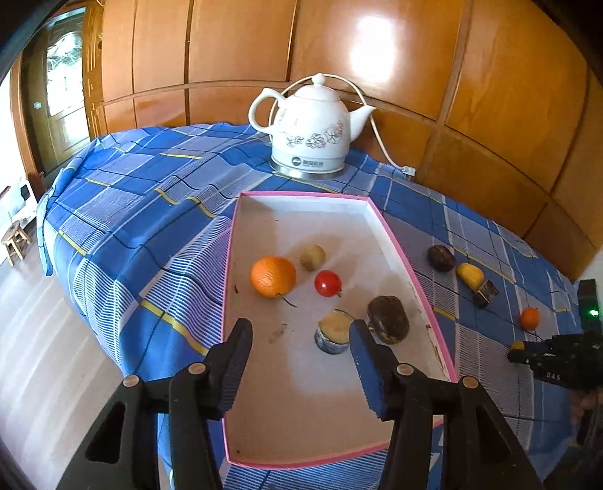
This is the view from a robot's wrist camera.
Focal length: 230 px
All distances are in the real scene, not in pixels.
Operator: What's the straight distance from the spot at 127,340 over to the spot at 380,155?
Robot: 60.9 centimeters.
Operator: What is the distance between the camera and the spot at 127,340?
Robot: 16.9 centimeters.
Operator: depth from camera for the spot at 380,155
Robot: 51.1 centimeters.
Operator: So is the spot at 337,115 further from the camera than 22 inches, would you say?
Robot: Nope.
